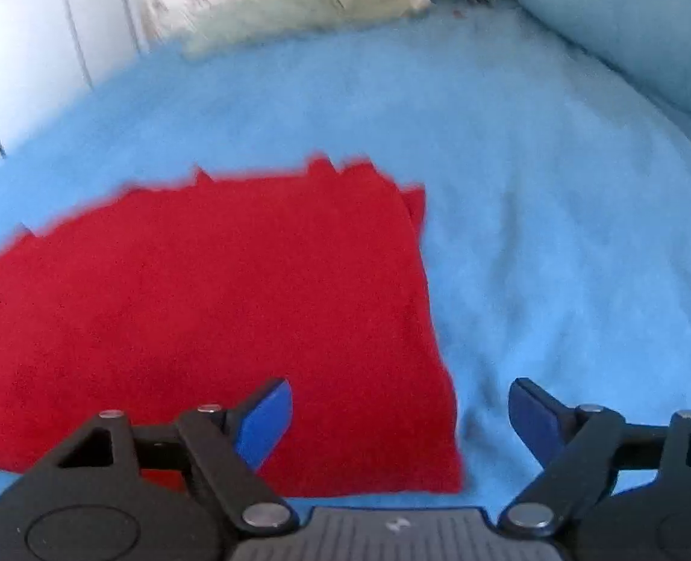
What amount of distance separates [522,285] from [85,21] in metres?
1.710

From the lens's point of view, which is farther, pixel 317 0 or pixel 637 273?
pixel 317 0

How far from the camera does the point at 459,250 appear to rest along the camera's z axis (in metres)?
0.268

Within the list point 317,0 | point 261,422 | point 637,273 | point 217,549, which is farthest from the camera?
point 317,0

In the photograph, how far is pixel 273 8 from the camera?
1014mm

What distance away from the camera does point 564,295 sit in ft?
0.714

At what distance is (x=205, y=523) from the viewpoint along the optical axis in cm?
5.6

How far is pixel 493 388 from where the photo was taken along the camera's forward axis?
184 millimetres

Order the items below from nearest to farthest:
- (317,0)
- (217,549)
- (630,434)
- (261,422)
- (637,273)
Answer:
(217,549), (630,434), (261,422), (637,273), (317,0)

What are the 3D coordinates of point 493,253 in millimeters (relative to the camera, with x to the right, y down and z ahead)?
(88, -17, 259)

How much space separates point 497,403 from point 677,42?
398mm

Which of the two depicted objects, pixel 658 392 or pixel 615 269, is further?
pixel 615 269

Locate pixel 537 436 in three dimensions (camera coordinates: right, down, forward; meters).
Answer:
(0.049, 0.040, 0.103)

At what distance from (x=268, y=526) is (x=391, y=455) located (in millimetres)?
111

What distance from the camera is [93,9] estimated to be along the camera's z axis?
1194 mm

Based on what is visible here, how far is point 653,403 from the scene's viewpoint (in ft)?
0.488

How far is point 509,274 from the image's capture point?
0.794ft

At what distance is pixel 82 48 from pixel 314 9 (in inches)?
36.69

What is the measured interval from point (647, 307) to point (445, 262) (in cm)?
12.0

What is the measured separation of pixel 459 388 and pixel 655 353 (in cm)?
9.5

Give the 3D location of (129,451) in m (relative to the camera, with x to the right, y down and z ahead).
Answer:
(-0.042, 0.032, 0.074)

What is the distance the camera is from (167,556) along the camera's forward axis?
0.048 meters

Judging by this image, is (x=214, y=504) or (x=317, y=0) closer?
(x=214, y=504)
